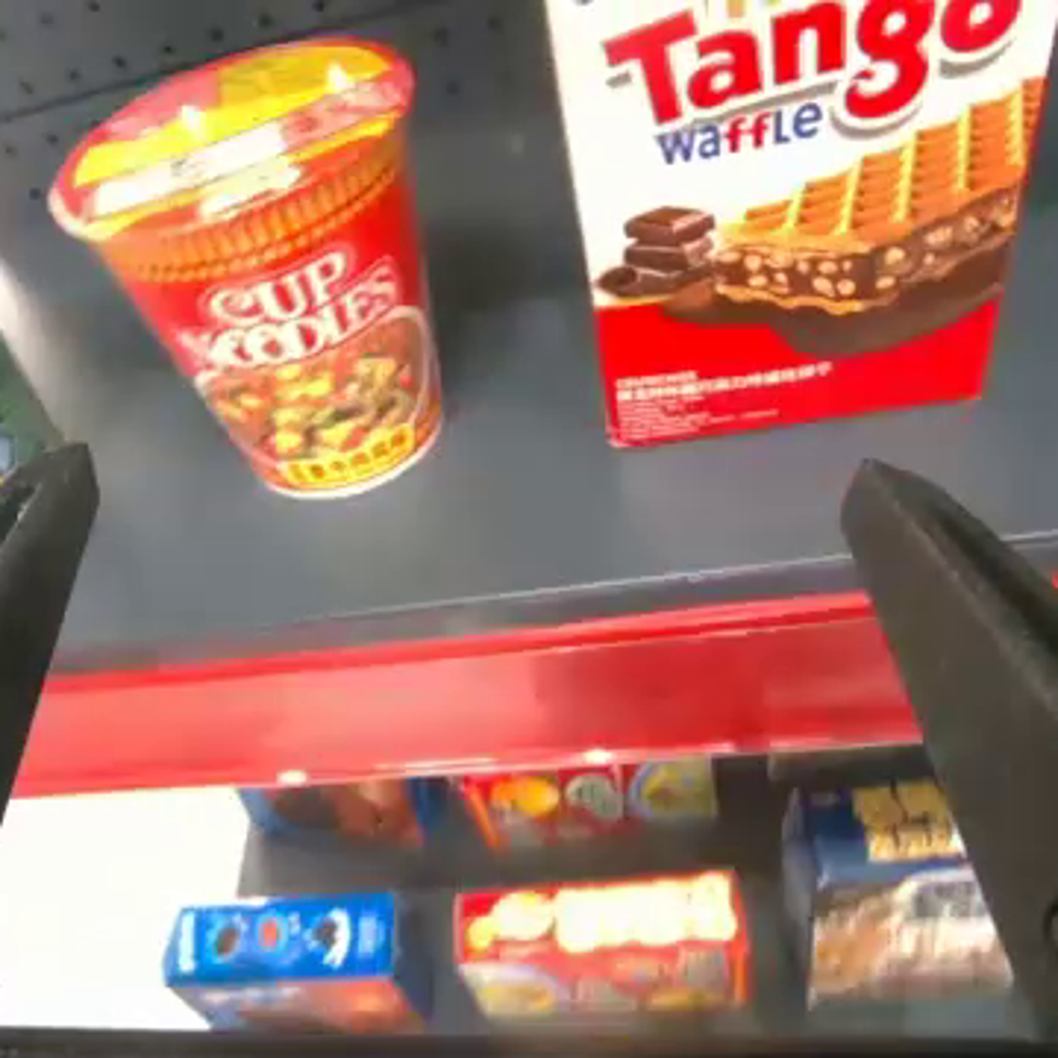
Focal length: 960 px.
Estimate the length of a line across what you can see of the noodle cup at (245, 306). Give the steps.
True size ≈ 12.0 cm
Edge pixels: (225, 59), (260, 477)
Size in the image = sqrt((260 - 225)^2 + (477 - 59)^2) = 419 px
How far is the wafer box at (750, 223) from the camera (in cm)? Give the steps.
True size ≈ 9.8 cm
Edge pixels: (583, 223), (1018, 223)
Size in the image = 1018 - 583 = 435 px
Distance = focal length * true size / size in the image = 960 * 9.8 / 435 = 21.6 cm
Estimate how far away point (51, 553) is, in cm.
11.4
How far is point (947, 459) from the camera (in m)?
0.243
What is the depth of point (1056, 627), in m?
0.094
